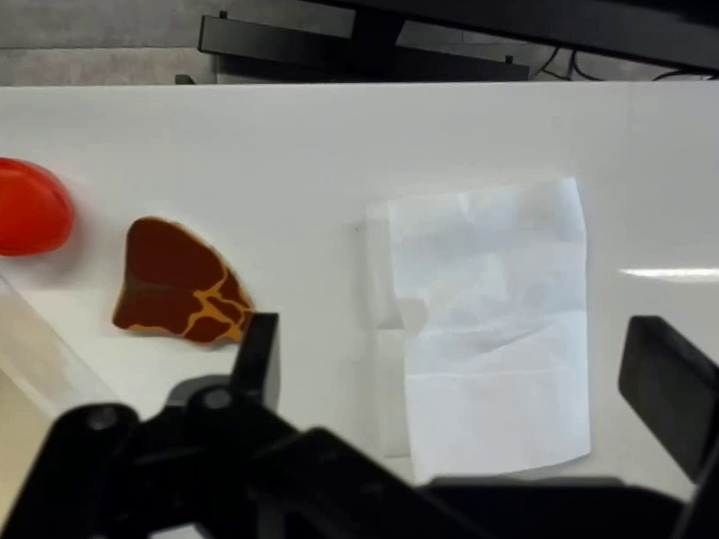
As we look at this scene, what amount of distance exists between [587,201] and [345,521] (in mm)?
331

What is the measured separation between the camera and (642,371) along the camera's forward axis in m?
0.154

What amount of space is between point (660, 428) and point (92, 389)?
0.973ft

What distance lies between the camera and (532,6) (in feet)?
1.453

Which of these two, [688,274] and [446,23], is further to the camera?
[446,23]

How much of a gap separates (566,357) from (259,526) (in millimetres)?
316

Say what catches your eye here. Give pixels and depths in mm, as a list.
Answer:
- counter (289, 158): 359 mm
- tissue (494, 332): 378 mm
- wooden box (27, 346): 323 mm

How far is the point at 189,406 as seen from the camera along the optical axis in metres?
0.112

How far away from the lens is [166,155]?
354 mm

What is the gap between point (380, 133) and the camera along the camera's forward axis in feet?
1.186

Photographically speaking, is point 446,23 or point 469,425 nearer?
point 469,425

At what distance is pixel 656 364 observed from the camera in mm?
147

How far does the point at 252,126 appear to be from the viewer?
1.167 feet

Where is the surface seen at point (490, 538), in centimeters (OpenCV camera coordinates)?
(1.5, 3.2, 7.7)

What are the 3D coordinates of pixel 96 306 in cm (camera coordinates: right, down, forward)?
(-15.1, 2.1, 35.9)

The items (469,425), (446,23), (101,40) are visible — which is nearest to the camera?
(469,425)

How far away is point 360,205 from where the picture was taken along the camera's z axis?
1.197 ft

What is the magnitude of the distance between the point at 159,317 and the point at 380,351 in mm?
128
